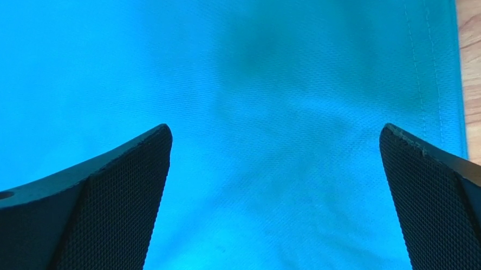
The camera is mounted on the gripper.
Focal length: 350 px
How far does the teal cloth @ 236,17 sit from the gripper fingertips?
~5.8 cm.
